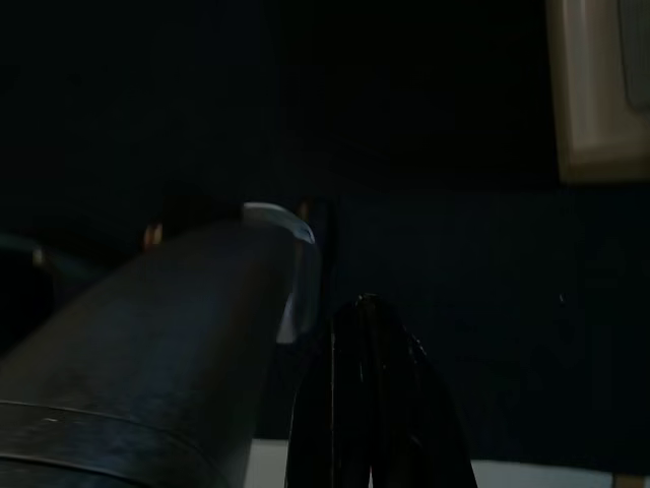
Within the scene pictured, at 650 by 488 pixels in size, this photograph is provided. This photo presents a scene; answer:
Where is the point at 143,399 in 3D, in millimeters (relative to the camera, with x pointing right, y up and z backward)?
(-45, -40, -100)

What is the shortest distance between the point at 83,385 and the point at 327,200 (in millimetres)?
564

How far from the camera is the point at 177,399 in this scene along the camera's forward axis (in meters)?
0.10

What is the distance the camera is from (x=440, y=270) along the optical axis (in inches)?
25.68

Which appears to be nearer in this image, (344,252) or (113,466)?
(113,466)

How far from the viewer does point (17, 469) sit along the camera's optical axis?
84mm

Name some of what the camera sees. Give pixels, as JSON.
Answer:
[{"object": "dark cylinder", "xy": [172, 336]}]

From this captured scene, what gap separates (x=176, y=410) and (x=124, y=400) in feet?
0.04

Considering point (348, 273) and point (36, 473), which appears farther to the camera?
point (348, 273)

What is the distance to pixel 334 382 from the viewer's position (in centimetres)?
7.5

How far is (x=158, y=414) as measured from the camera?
0.319ft

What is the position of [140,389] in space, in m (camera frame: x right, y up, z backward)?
(-0.046, -0.038, -0.102)

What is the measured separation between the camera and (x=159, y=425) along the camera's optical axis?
95 millimetres

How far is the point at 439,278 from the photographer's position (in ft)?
2.14

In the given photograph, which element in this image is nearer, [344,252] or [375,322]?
[375,322]

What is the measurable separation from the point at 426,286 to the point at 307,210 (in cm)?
22.4

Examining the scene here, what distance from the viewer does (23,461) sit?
0.09 metres
